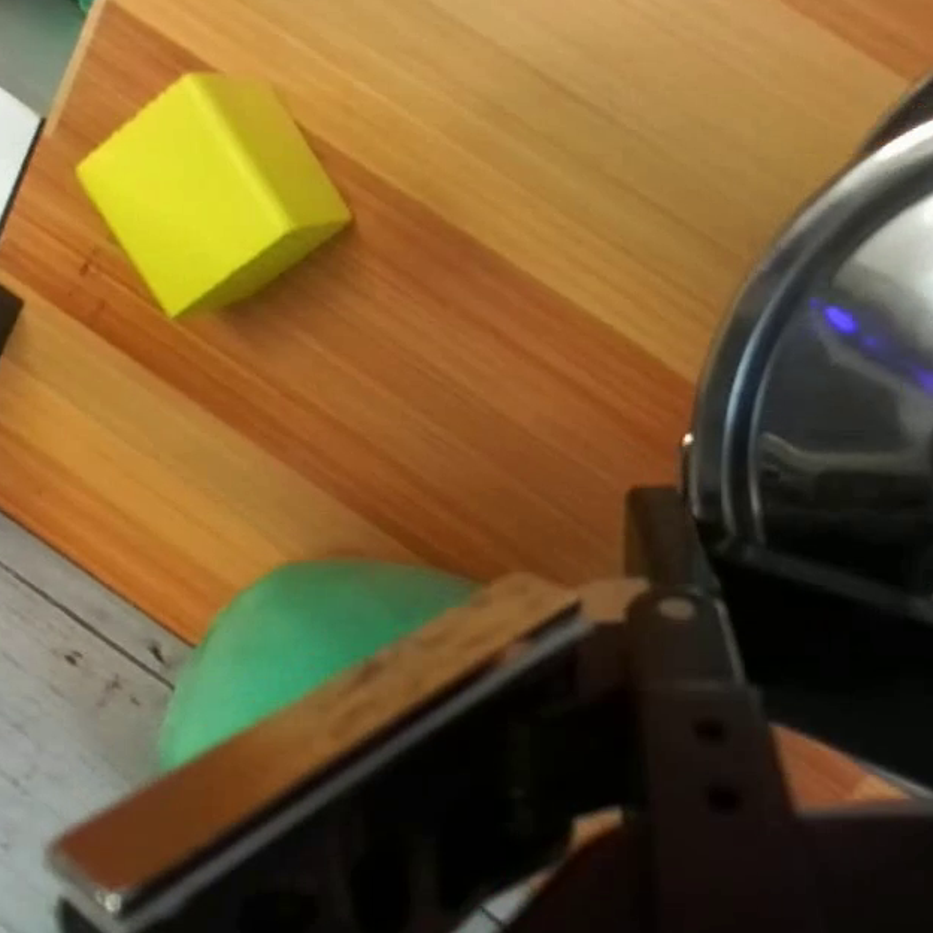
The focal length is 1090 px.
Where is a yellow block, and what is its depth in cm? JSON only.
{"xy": [209, 188], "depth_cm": 18.1}
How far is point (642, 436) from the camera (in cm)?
20.6
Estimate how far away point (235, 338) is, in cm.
22.1
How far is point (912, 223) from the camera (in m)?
0.14
